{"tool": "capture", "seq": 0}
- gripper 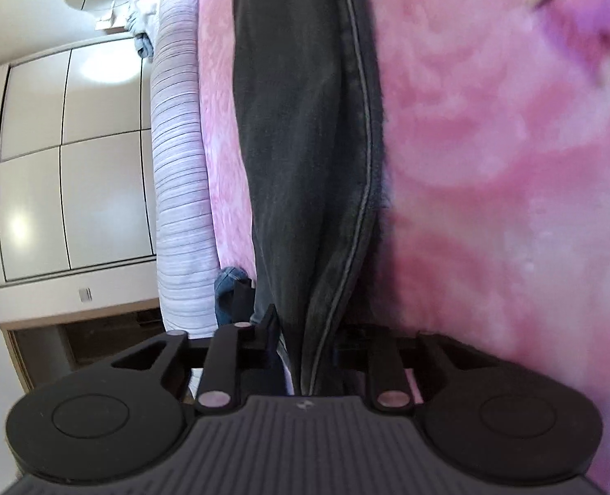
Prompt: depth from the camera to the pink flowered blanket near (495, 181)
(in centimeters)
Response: 6.4 cm.

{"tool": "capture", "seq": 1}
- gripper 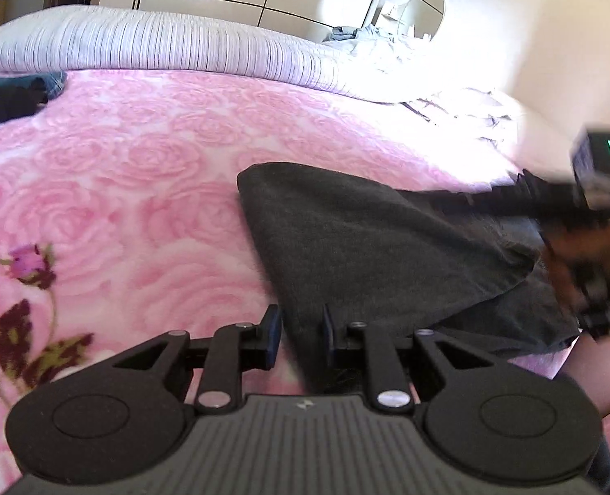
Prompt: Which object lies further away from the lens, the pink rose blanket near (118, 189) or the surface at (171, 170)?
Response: The surface at (171, 170).

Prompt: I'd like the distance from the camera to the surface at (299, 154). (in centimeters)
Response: 39.4 cm.

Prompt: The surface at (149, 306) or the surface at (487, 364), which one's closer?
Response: The surface at (487, 364).

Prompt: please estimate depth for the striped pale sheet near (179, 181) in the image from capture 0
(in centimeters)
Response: 57.5 cm.

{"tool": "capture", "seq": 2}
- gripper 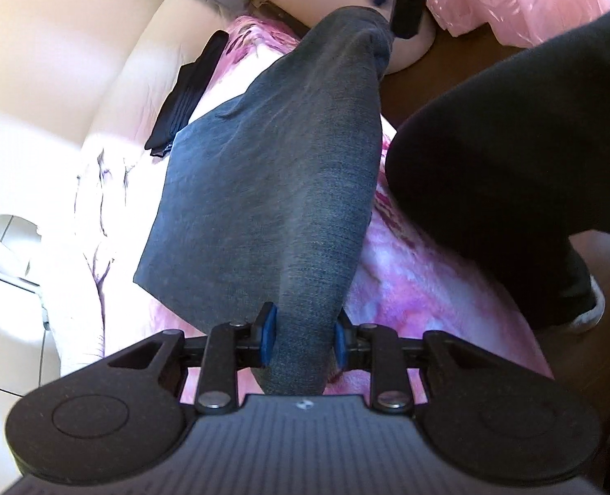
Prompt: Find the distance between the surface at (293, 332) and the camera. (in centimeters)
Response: 12.7 cm.

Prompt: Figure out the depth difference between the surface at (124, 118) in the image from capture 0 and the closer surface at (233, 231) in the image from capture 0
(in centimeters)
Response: 109.2 cm.

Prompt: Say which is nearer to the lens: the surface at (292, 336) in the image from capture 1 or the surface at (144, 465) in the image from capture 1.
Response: The surface at (144, 465) in the image from capture 1.

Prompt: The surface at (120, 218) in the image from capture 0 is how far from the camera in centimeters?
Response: 159.0 cm.

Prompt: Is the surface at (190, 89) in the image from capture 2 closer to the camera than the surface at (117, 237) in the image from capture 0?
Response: Yes.

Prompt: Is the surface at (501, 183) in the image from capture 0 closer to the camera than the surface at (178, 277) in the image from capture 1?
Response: Yes.

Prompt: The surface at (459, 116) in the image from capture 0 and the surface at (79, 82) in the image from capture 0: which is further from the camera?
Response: The surface at (79, 82) in the image from capture 0.

